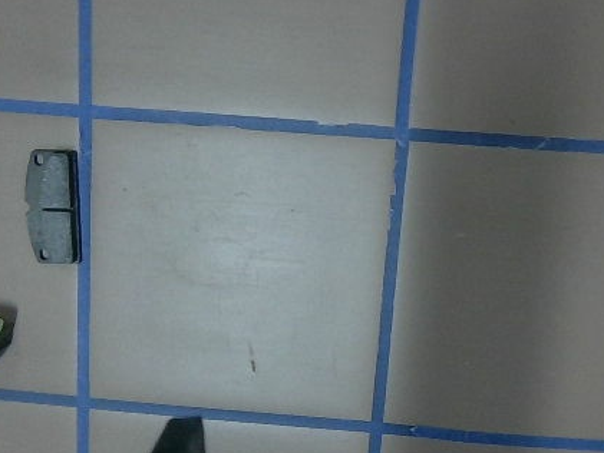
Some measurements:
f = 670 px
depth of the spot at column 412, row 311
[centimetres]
51.9 centimetres
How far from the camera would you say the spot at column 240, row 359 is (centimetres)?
54.6 centimetres
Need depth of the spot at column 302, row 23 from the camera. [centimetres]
47.8 centimetres
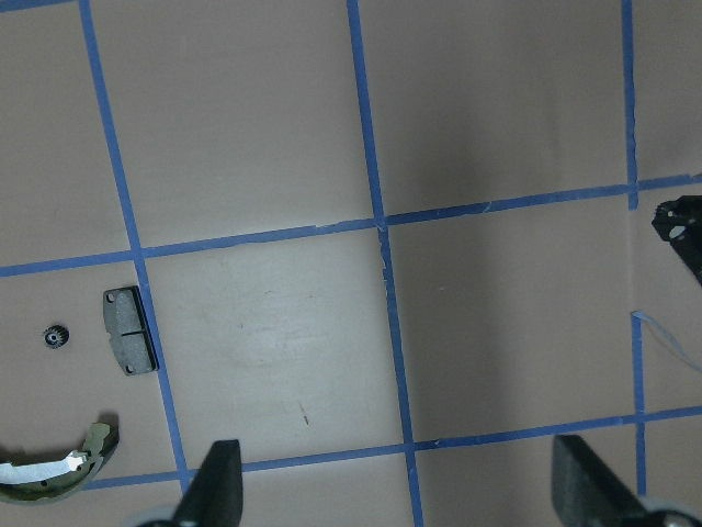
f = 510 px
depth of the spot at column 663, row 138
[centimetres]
47.7 centimetres
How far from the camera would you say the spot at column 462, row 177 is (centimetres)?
48.4 centimetres
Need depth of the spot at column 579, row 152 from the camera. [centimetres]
47.9 centimetres
